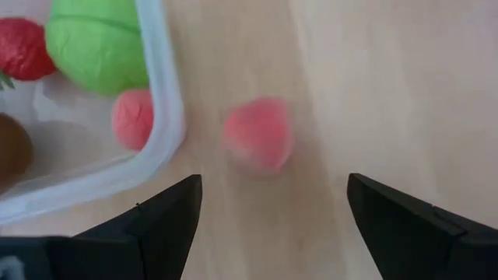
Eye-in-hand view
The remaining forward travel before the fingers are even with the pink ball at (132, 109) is 1.7 cm.
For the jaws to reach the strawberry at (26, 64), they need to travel 12.4 cm left, 4.8 cm up and 3.7 cm forward.
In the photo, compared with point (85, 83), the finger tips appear lower.
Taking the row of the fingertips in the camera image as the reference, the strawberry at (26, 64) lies above it.
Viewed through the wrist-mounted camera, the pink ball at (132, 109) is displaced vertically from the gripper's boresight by 2.9 cm up.
